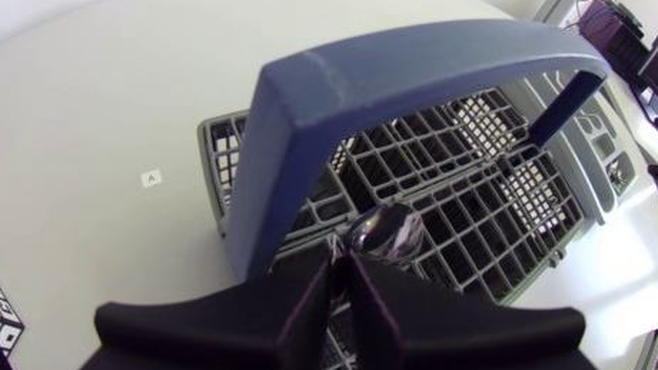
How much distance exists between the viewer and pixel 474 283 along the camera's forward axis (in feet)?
0.46

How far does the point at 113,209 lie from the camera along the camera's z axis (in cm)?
22.8

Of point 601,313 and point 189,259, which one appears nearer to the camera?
point 189,259

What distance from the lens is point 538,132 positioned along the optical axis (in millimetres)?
195

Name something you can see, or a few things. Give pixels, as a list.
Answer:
- shiny spoon (382, 232)

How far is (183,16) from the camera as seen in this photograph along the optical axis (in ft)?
1.22

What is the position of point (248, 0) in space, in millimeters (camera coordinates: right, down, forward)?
(-124, -276, 421)

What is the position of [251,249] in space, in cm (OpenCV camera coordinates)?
(-2.1, 1.7, 8.3)

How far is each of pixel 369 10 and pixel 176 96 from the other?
1.150 ft

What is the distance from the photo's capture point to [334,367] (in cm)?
10.5

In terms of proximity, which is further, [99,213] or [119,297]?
[99,213]

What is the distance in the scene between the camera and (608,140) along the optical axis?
437 millimetres

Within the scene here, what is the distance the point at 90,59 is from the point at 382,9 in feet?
1.51

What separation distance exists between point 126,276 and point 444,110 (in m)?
0.26

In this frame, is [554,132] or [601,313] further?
[601,313]

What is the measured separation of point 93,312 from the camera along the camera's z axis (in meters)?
0.18

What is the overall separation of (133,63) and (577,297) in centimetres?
59.5

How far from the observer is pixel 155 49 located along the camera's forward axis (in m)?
0.33
